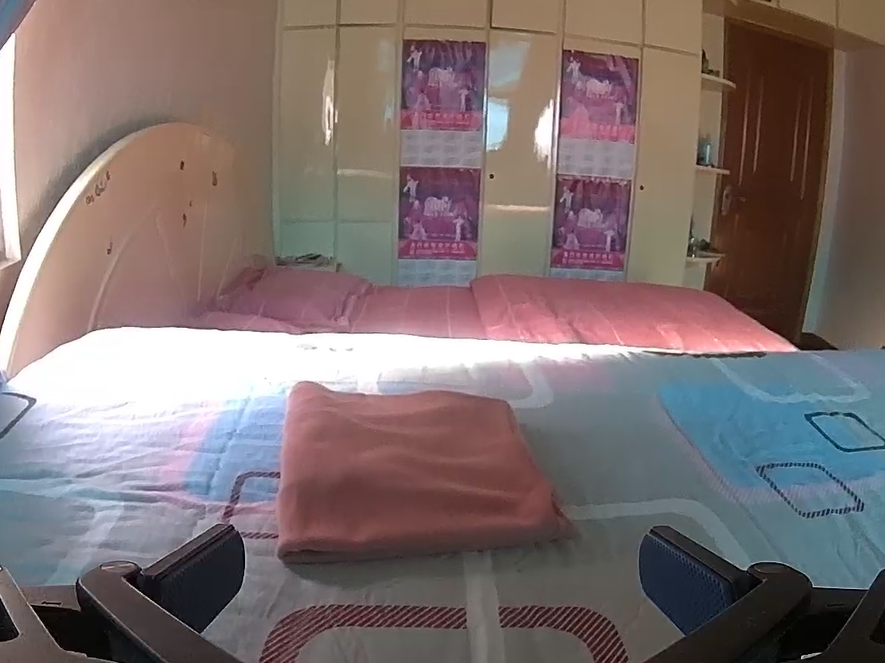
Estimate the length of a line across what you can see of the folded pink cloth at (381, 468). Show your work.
Physical span ≈ 23.8 cm
Opposite edges: (281, 472), (539, 464)
Span in pixels = sqrt((539 - 281)^2 + (472 - 464)^2) = 258 px
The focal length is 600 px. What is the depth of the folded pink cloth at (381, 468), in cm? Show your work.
Depth = focal length * physical span / span in pixels = 600 * 23.8 / 258 = 55.3 cm
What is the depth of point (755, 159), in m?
3.247
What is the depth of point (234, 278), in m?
2.087
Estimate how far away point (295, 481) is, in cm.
49.9
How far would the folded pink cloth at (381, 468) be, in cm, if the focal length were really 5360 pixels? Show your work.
Depth = focal length * physical span / span in pixels = 5360 * 23.8 / 258 = 494.4 cm
